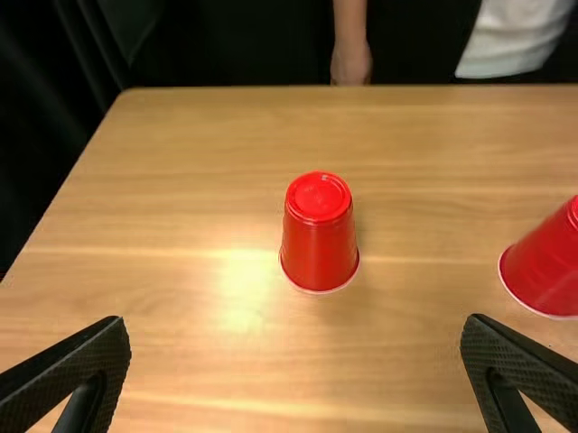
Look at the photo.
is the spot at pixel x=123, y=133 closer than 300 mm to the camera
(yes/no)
No
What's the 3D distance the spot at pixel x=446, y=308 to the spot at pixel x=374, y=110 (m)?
roughly 0.342 m
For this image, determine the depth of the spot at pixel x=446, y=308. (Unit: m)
It's roughly 0.371 m from the lens.
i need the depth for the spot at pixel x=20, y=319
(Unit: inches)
It's roughly 15.5 in from the lens.
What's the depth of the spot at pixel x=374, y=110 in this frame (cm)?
Looks like 57.8 cm.
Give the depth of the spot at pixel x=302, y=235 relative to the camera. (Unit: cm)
I'd estimate 33.2 cm.
